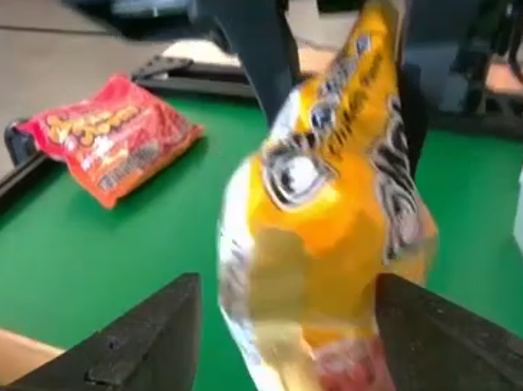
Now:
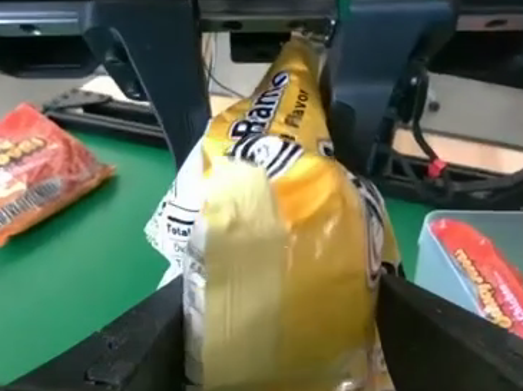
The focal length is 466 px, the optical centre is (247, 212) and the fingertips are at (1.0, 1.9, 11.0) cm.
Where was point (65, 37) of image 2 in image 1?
[175, 16]
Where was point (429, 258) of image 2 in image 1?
out of view
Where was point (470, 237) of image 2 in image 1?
out of view
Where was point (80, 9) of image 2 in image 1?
out of view
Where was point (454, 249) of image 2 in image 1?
out of view
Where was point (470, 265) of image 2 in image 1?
out of view
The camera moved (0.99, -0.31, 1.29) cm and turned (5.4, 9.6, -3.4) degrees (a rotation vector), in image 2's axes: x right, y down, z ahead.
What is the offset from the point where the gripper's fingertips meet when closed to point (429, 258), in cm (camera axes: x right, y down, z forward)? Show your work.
Same point in image 1: out of view, so can't triangulate
Estimated depth ≈ 32.0 cm
Right of the camera = (x - centre x) × depth / focal length = (429 - 247) × 32.0 / 466 = 12.5 cm
Down from the camera = (y - centre y) × depth / focal length = (258 - 212) × 32.0 / 466 = 3.2 cm
Offset = (right, down, depth) - fingertips = (12.5, 3.2, 32.0) - (1.0, 1.9, 11.0) = (11.5, 1.3, 21.0) cm
Is that point where the fingertips would close? no
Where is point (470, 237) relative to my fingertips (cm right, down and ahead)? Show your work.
Same point in image 1: out of view, so can't triangulate
Estimated depth ≈ 29.2 cm
Right of the camera = (x - centre x) × depth / focal length = (470 - 247) × 29.2 / 466 = 14.0 cm
Down from the camera = (y - centre y) × depth / focal length = (237 - 212) × 29.2 / 466 = 1.6 cm
Offset = (right, down, depth) - fingertips = (14.0, 1.6, 29.2) - (1.0, 1.9, 11.0) = (13.0, -0.3, 18.2) cm
Is that point where the fingertips would close? no
